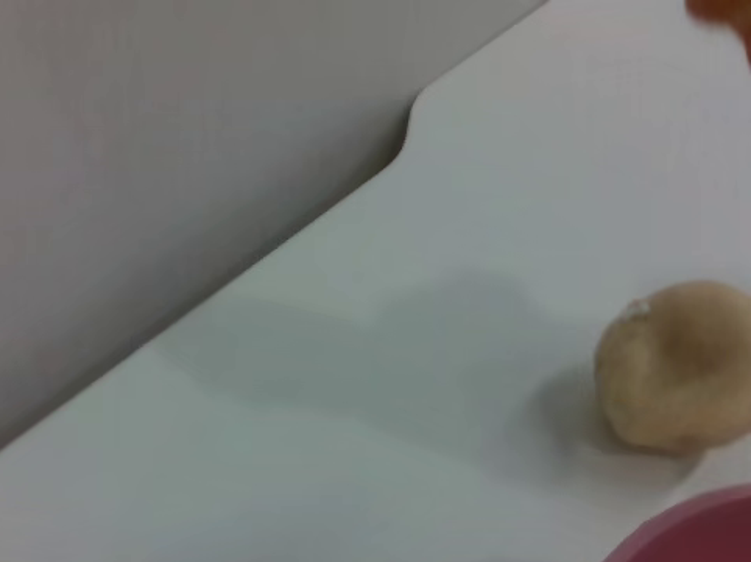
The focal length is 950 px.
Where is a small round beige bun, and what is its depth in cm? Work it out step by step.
Location: (673, 361)
Opposite edges: (673, 287), (673, 453)
Size in pixels = 453 − 287 = 166 px
True size ≈ 5.5 cm
Depth = focal length × true size ÷ size in pixels = 950 × 5.5 ÷ 166 = 31.5 cm
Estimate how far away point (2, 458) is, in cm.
33.6
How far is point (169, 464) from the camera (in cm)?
33.2
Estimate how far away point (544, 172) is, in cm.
42.2
